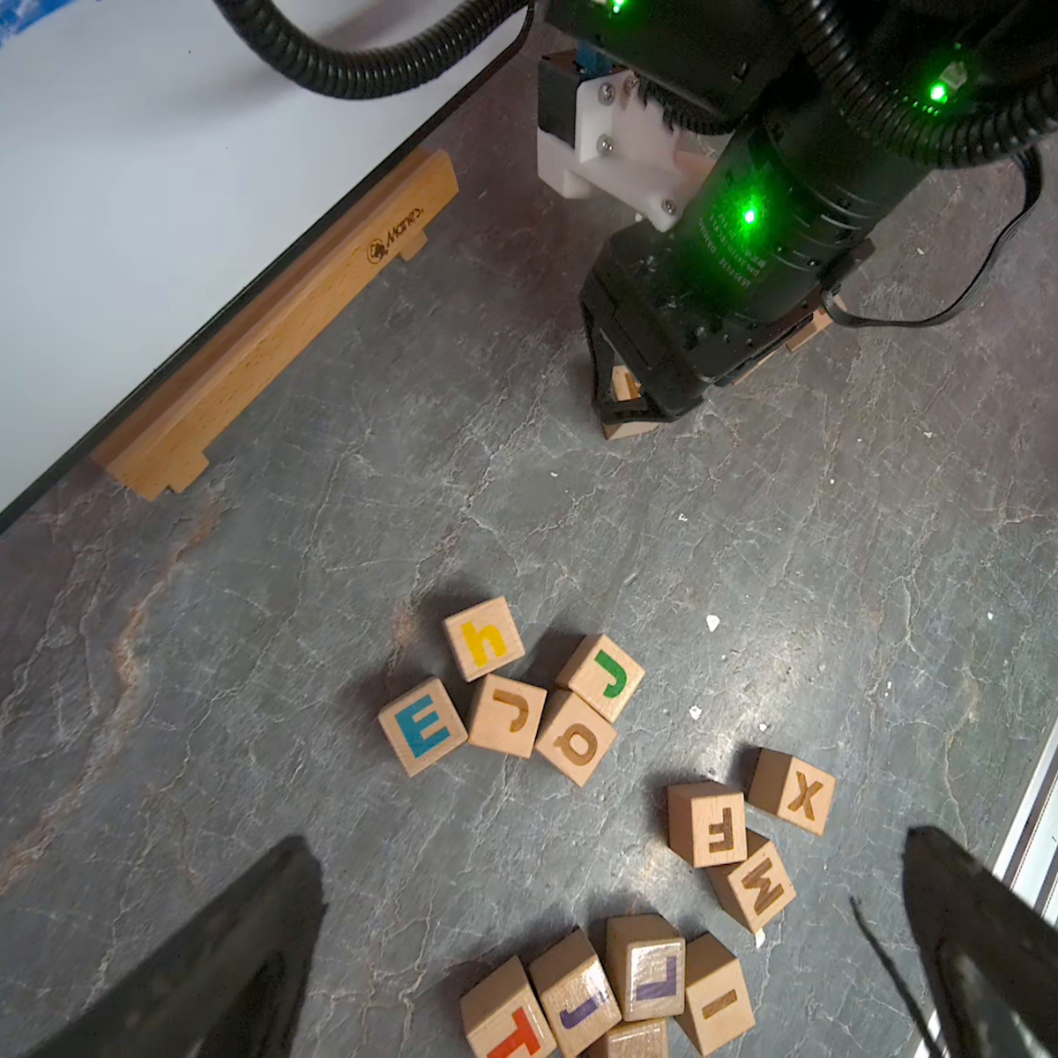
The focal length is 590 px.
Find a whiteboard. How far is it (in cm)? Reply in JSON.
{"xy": [45, 170], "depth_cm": 17.6}
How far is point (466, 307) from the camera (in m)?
0.331
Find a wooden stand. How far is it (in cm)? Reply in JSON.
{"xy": [151, 453], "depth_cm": 22.0}
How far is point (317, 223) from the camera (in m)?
0.260
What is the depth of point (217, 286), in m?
0.235
